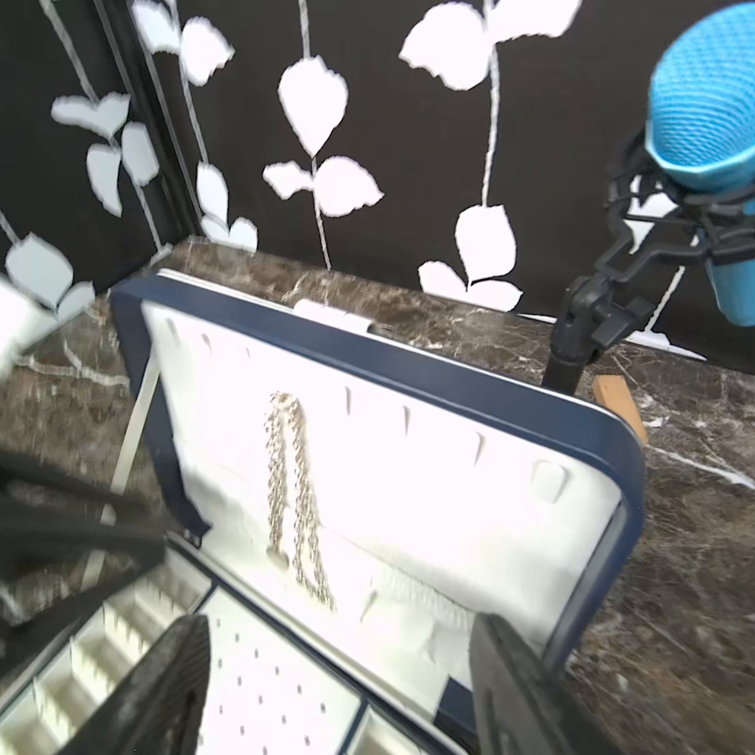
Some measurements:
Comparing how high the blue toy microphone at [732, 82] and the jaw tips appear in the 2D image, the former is higher.
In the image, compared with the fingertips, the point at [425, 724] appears lower.
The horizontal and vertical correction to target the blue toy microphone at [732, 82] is 5.5 inches right and 4.4 inches up.
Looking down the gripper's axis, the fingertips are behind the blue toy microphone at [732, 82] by 4.6 inches.
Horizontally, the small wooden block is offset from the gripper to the right.
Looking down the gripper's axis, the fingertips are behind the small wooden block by 11.8 inches.
